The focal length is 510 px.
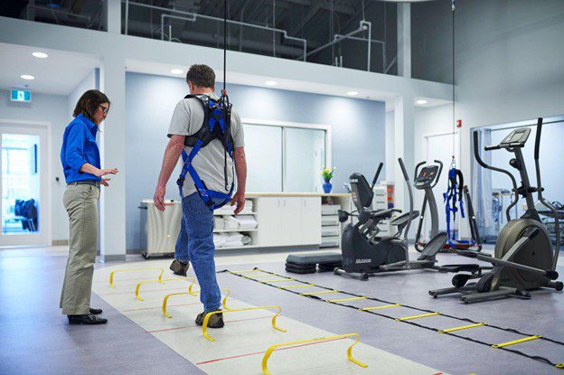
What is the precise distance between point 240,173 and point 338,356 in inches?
51.2

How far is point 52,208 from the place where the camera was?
9656 mm

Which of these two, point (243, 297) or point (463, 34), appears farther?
point (463, 34)

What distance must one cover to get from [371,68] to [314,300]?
6802 mm

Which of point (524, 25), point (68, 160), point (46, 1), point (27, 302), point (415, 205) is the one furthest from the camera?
point (415, 205)

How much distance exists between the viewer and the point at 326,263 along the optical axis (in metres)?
5.86

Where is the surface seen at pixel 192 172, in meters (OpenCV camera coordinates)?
(-0.54, -0.09, 3.03)

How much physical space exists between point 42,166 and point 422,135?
7753mm

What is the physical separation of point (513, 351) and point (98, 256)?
6146mm

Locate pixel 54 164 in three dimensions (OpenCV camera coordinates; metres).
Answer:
(-4.34, -0.43, 9.72)

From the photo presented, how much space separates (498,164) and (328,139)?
11.5ft

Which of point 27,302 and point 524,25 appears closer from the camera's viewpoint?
point 27,302

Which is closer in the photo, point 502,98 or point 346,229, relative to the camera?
point 346,229

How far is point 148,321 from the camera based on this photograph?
3.38 m

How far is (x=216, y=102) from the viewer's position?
10.3 feet

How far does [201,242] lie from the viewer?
3043mm

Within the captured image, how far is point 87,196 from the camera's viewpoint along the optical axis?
323 centimetres

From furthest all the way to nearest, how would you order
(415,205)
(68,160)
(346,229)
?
1. (415,205)
2. (346,229)
3. (68,160)

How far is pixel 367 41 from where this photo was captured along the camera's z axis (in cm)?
997

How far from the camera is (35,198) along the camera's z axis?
9.57m

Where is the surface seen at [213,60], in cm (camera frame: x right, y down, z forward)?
(-101, -188, 754)

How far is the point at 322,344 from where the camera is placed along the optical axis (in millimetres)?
2834

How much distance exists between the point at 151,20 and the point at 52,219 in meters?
4.29
